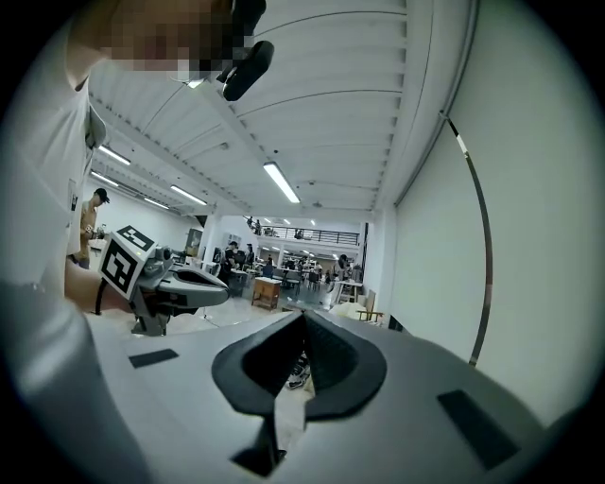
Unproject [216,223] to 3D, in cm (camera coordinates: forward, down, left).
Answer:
(423.3, -54.1, 292.7)

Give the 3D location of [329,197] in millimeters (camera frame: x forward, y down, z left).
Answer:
(3108, -964, -541)

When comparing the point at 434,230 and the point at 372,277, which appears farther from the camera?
the point at 372,277

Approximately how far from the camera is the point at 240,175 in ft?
8.603

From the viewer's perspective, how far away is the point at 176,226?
4.253m

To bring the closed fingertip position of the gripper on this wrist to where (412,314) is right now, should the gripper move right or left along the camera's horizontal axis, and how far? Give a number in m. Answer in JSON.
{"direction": "right", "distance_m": 1.121}

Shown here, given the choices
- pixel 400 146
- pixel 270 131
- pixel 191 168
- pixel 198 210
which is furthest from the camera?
pixel 198 210

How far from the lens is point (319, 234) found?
5223 millimetres

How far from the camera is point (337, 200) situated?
10.539ft

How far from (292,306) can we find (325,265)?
2156 millimetres

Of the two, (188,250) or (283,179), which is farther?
(188,250)

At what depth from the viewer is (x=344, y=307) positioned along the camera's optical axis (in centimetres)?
295.0

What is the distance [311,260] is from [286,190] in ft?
10.787

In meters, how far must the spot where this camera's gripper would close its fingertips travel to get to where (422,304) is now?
1.544

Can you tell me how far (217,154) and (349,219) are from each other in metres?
3.149

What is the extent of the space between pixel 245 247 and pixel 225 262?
0.967 m

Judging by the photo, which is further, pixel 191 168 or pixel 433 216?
pixel 191 168

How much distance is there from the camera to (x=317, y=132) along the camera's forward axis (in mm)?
1529

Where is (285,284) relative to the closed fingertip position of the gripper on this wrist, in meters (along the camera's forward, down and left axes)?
(4.581, 1.437, 0.678)

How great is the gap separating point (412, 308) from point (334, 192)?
2.447 m

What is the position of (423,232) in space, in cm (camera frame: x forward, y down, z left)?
(122.7, -8.2, -122.3)

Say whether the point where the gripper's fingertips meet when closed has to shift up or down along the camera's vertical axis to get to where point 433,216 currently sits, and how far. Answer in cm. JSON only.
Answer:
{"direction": "up", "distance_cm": 26.6}

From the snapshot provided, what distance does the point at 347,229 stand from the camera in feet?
17.342

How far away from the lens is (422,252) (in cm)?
123.0

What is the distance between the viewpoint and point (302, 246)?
5145 millimetres

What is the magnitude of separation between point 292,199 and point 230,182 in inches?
63.36

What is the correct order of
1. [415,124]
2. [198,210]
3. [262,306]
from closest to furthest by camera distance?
[415,124]
[262,306]
[198,210]
